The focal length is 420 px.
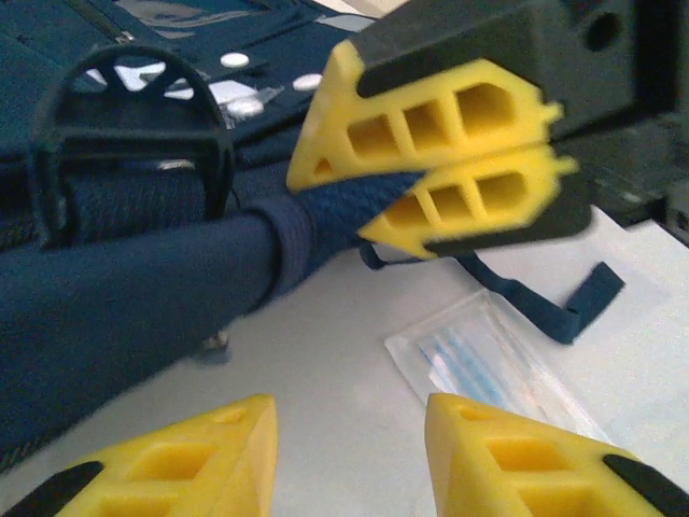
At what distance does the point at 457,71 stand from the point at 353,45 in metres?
0.030

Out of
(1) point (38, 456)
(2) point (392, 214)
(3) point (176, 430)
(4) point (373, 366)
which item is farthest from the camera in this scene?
(4) point (373, 366)

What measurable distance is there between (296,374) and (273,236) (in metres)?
0.147

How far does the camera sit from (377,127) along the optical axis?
0.329 ft

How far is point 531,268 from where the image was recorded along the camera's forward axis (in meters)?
0.321

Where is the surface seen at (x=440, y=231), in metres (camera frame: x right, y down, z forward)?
(0.025, -0.007, 0.109)

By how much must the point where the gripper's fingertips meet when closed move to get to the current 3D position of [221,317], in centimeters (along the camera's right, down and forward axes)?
(-2.8, -2.2, -0.3)

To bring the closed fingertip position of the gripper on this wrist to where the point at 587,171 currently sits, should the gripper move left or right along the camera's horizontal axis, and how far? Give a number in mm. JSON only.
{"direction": "right", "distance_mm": 49}

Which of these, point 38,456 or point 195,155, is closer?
point 195,155

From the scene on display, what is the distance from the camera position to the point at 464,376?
0.815 ft

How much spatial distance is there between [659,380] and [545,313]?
9.3 centimetres

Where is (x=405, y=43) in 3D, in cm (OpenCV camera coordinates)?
(1.2, -4.3, 8.5)

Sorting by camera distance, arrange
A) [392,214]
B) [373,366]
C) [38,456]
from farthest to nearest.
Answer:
1. [373,366]
2. [38,456]
3. [392,214]

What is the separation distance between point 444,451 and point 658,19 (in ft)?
0.286

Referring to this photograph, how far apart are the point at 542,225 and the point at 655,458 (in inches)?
9.51

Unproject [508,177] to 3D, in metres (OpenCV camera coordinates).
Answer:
(0.038, -0.018, 0.097)

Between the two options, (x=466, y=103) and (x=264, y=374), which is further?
(x=264, y=374)

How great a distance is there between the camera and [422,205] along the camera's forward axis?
106mm

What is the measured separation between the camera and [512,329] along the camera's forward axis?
28.0cm

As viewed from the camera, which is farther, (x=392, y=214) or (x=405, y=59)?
(x=392, y=214)

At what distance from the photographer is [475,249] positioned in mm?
111

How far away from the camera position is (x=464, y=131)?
0.292ft

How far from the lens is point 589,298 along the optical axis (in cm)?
31.2

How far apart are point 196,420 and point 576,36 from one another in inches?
3.87

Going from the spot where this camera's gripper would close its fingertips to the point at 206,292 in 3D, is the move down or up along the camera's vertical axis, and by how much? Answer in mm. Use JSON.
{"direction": "up", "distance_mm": 28}

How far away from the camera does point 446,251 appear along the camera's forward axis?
114 millimetres

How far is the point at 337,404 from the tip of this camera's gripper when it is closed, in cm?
13.2
